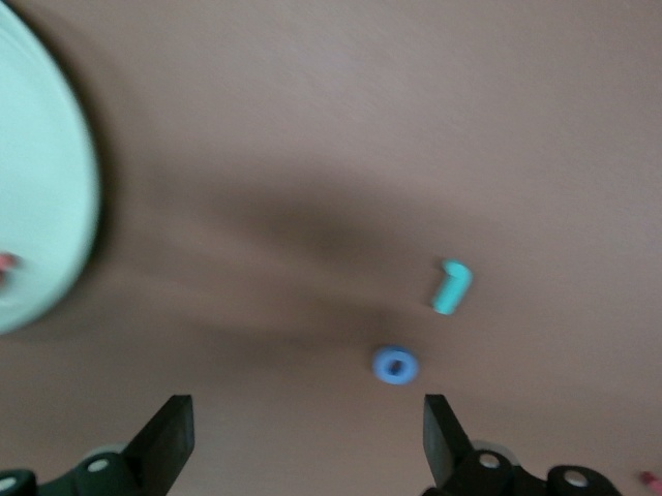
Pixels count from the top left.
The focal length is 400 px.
<question>would 100 millimeters of forward travel leave the gripper short of the green plate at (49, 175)
True or false?</question>
<answer>false</answer>
<question>What move in the plane perpendicular to the gripper's axis makes the tool tip face the green plate head-on?</question>
<answer>left: 143 millimeters, up: 99 millimeters</answer>
